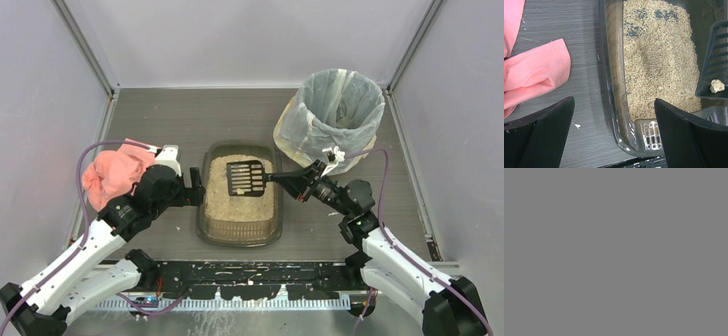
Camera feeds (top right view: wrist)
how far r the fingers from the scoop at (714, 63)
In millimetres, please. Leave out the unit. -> 124
